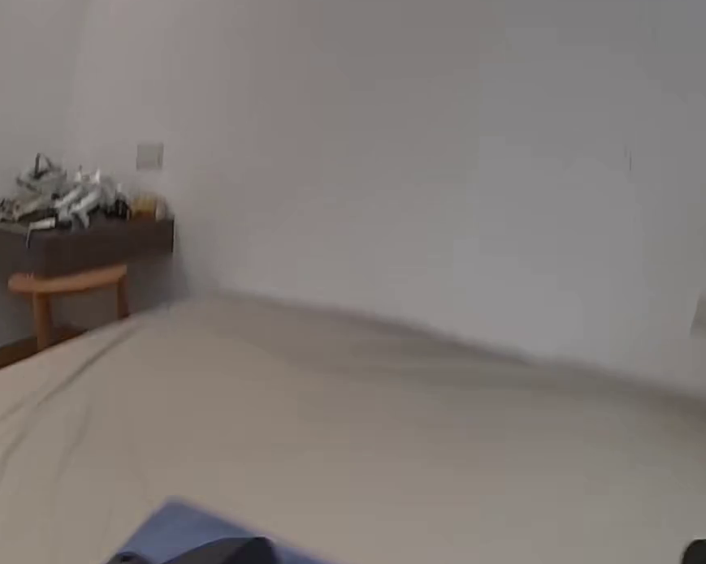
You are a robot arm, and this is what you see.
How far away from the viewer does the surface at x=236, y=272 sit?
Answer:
176.0 centimetres.
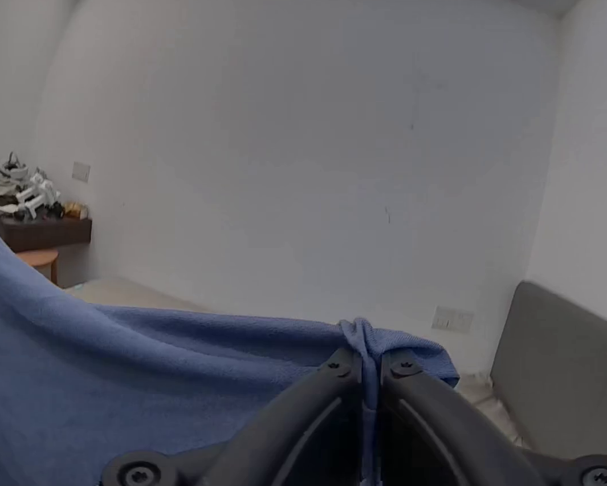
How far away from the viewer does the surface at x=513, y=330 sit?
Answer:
113.6 centimetres.
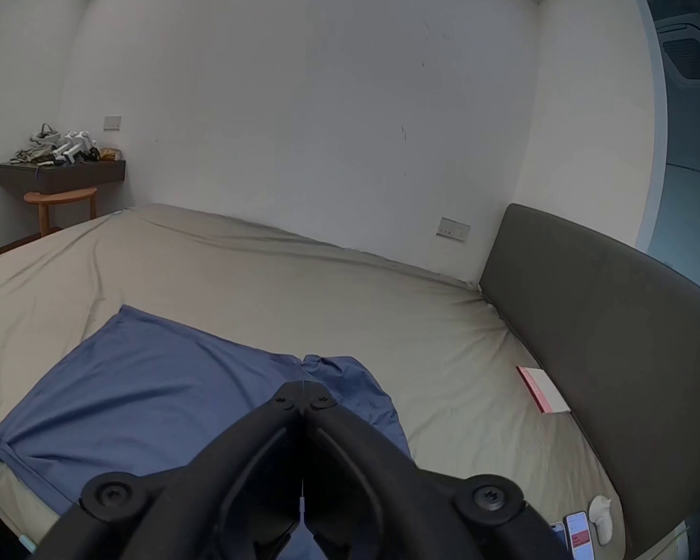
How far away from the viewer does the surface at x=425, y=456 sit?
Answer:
43.9 centimetres.
